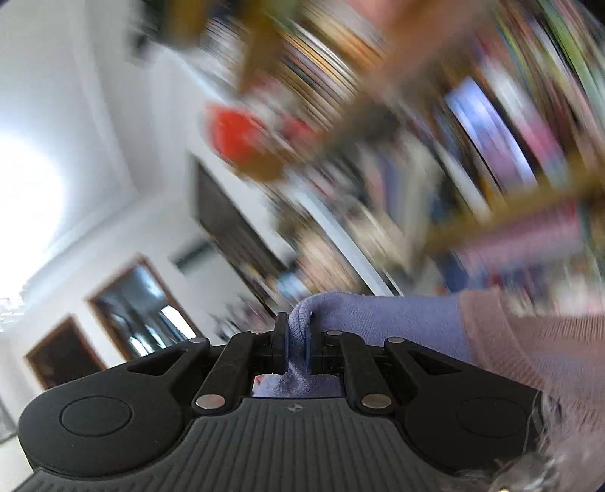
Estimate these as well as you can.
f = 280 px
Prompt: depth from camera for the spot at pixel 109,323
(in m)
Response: About 2.73 meters from the camera.

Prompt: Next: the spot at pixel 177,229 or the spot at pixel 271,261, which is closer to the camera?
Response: Looks like the spot at pixel 271,261.

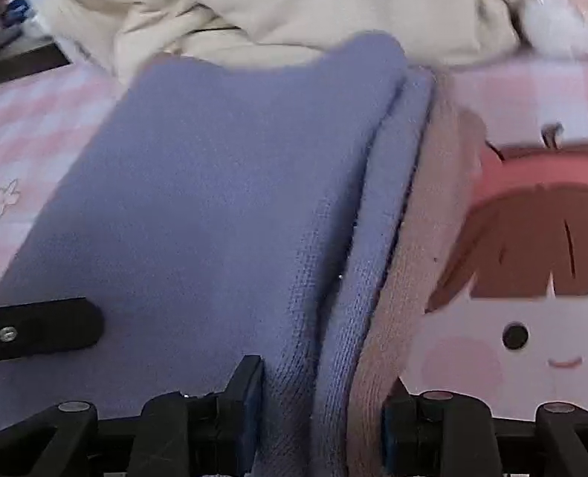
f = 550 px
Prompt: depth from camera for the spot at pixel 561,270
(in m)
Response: About 0.19 meters from the camera.

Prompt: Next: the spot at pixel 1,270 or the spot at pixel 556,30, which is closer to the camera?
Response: Looks like the spot at pixel 556,30.

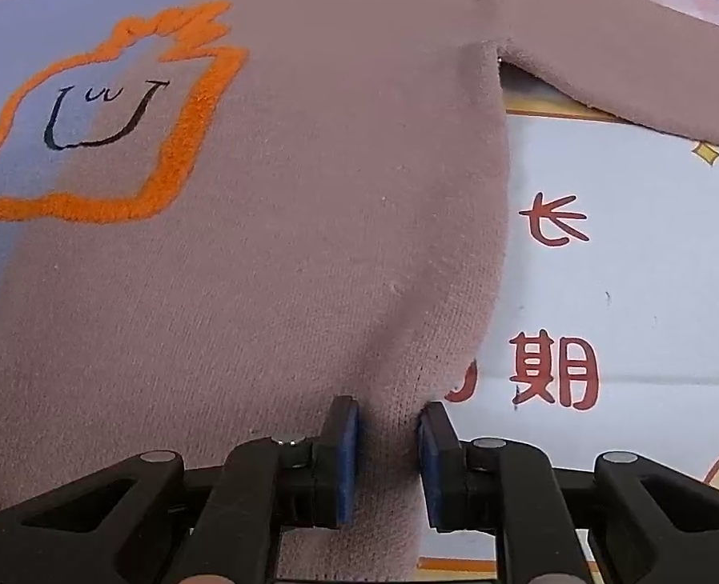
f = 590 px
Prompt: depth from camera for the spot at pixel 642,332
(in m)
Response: About 0.18 meters from the camera.

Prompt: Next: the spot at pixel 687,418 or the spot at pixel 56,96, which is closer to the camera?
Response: Looks like the spot at pixel 687,418.

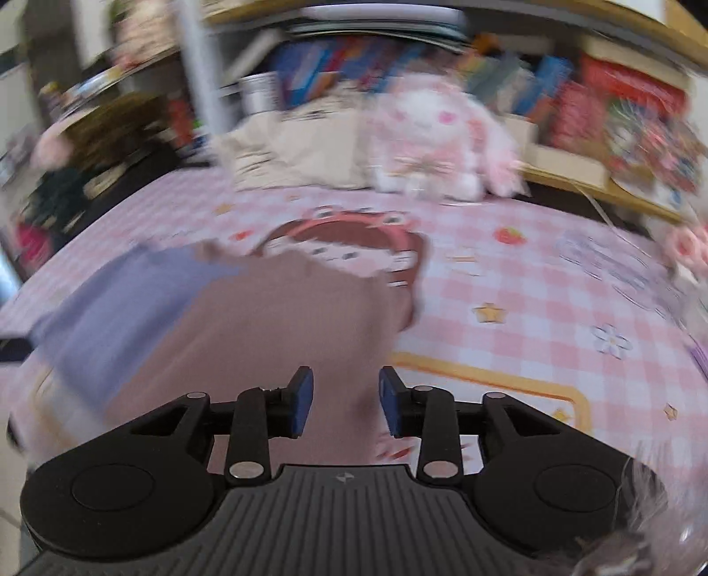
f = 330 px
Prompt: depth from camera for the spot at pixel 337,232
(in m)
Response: About 0.39 meters from the camera.

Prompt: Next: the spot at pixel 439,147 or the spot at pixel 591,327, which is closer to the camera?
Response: Looks like the spot at pixel 591,327.

